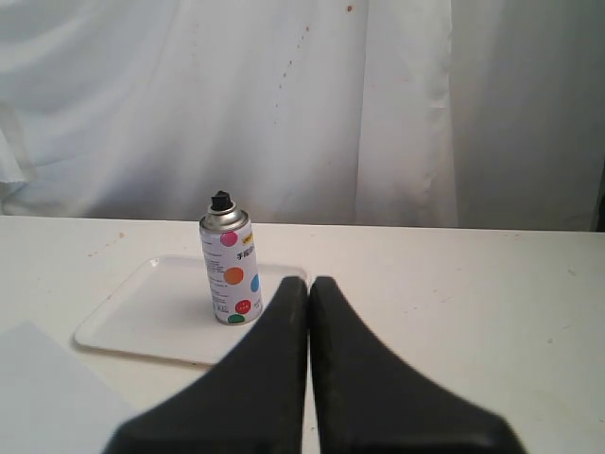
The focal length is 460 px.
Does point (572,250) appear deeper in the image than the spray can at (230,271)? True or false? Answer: True.
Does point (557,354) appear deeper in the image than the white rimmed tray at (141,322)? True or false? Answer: False.
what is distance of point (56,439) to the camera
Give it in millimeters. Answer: It's 443 millimeters away.
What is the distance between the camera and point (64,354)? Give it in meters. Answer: That's 0.55 meters.
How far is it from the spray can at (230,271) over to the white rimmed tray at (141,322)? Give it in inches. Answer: About 6 inches, straight-line.
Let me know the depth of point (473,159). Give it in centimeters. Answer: Its depth is about 84 centimeters.
